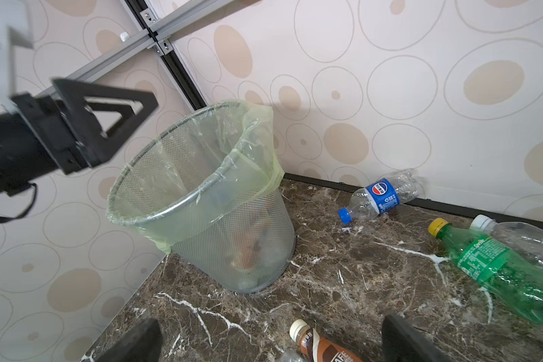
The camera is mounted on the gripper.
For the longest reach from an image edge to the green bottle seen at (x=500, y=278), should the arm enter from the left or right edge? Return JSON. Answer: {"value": "left"}
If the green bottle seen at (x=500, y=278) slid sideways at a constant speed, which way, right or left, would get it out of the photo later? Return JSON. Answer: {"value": "left"}
